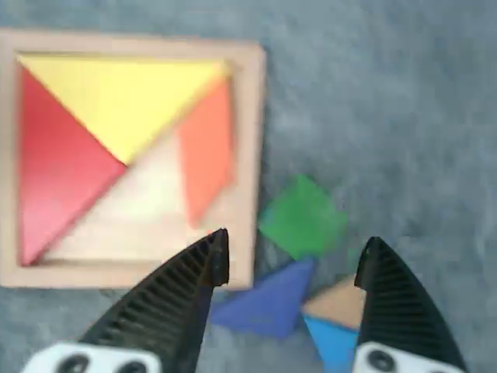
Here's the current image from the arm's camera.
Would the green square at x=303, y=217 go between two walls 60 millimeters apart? yes
